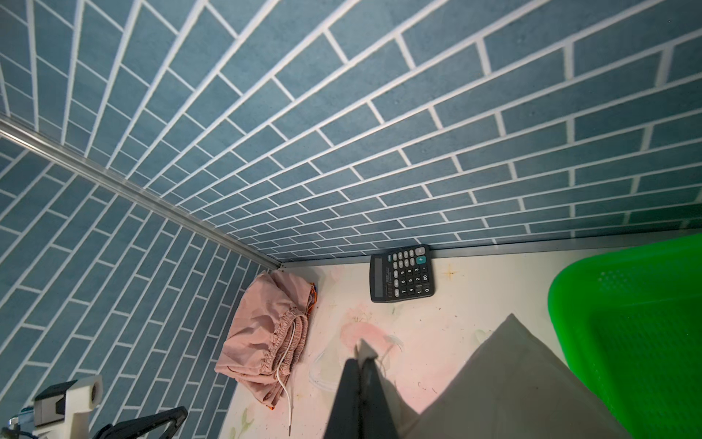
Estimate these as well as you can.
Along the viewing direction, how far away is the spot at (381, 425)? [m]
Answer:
0.062
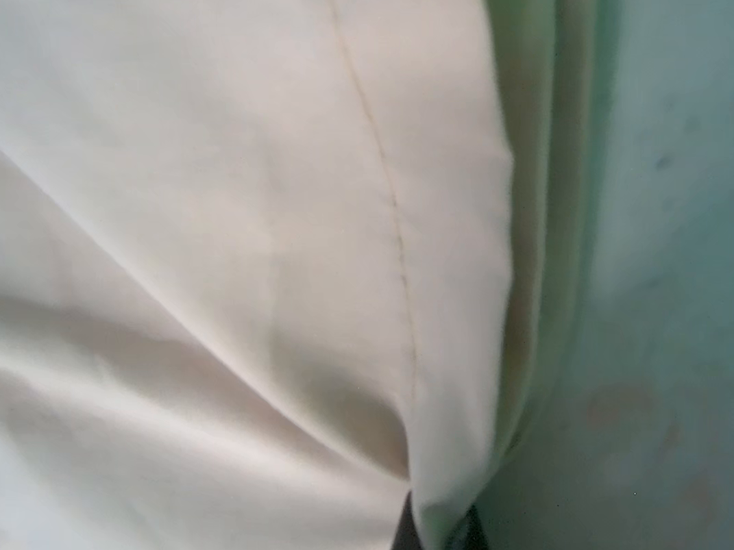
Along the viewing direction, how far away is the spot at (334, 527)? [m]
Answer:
0.109
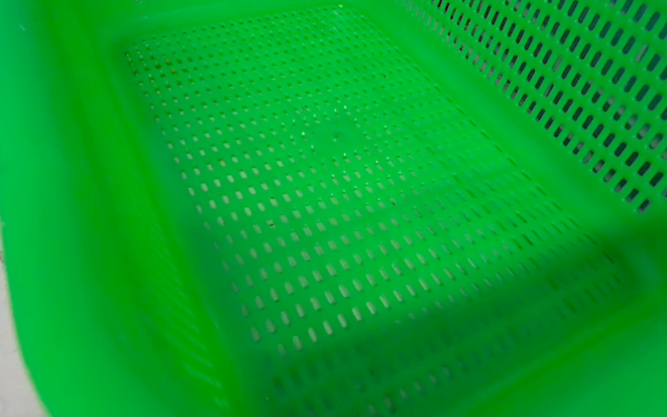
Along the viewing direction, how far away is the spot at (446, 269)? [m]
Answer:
0.211
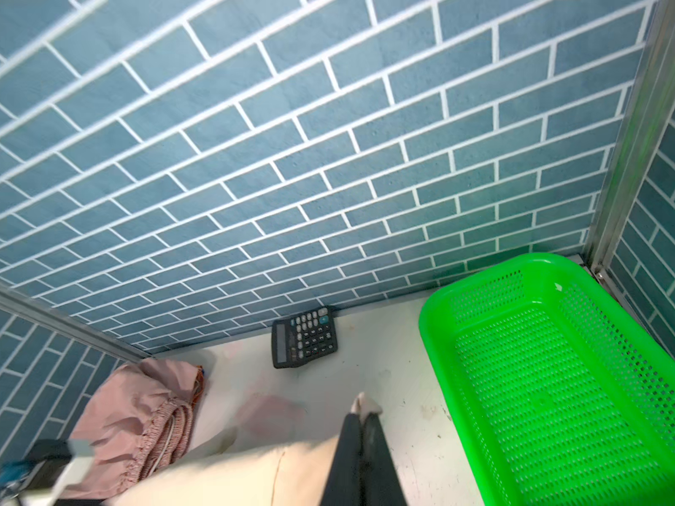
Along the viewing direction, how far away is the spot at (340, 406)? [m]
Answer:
0.550
